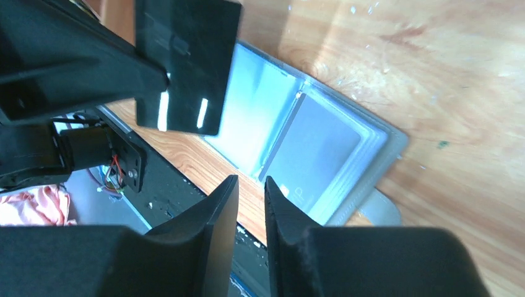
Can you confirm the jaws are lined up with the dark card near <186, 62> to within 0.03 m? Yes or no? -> No
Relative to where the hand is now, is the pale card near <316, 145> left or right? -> Right
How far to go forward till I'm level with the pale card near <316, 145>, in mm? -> 40 mm
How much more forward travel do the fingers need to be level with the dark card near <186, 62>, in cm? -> 4.9 cm
